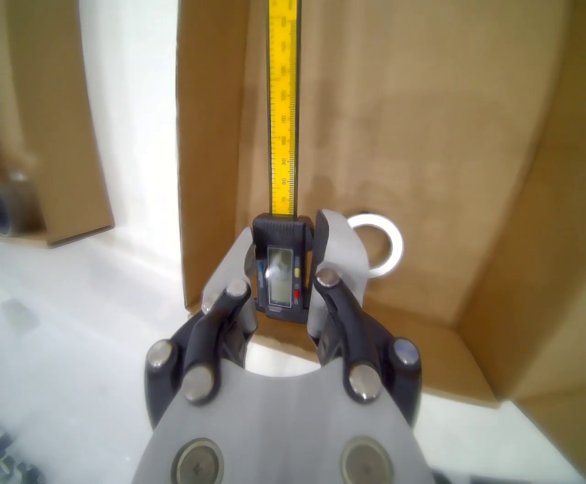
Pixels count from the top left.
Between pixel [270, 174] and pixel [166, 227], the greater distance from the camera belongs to pixel [166, 227].
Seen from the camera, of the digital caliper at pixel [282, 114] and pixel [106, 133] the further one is pixel [106, 133].
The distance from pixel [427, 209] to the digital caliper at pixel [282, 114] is 11.9 cm.
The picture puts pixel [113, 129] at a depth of 20.3 cm.
